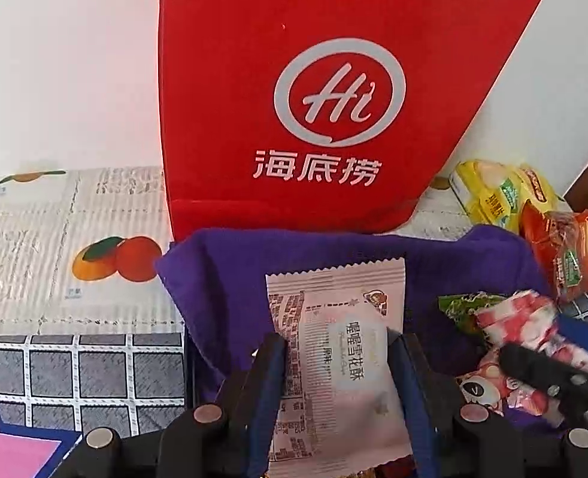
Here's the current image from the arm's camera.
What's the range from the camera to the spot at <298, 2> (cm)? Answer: 16.3 cm.
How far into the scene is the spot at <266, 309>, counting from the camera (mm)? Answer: 278 mm.
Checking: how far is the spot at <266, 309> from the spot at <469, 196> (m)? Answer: 0.284 m.
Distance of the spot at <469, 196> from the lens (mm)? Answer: 402 mm.
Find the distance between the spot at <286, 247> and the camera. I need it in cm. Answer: 29.0 cm.
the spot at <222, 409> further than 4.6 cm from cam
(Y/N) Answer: Y.
